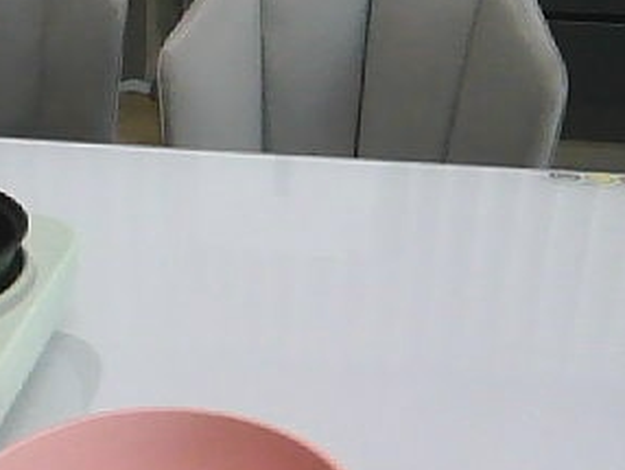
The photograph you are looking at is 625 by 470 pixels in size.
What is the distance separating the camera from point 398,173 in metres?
0.890

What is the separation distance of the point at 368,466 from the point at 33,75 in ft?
4.659

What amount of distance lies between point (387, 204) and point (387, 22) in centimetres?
58.7

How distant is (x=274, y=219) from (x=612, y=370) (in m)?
0.276

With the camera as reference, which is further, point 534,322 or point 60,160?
point 60,160

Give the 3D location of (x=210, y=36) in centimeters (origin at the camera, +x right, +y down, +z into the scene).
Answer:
(-12.2, -23.8, 129.5)

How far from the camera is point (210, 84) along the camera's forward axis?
1.294m

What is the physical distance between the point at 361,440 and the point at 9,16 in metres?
1.420

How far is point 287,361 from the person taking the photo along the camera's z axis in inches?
22.31

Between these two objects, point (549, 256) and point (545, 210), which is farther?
point (545, 210)

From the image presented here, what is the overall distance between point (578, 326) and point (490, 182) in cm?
26.5

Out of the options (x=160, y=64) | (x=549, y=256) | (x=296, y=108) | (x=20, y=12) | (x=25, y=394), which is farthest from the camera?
(x=20, y=12)

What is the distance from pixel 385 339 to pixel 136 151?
37.6 centimetres

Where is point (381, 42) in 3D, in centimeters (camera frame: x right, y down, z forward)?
(8.5, -23.8, 135.2)

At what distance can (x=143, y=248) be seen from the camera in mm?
702

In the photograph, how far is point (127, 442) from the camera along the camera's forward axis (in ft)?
1.268

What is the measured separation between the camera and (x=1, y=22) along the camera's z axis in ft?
5.735

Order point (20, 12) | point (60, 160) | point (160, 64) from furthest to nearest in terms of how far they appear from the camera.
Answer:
point (20, 12) > point (160, 64) > point (60, 160)

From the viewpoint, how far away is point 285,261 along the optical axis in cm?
69.9

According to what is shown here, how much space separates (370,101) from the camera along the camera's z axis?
53.64 inches

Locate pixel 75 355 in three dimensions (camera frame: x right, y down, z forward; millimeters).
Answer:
(-124, 63, 556)

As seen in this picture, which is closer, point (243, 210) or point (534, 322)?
point (534, 322)

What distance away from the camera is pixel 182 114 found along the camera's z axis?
1.276m
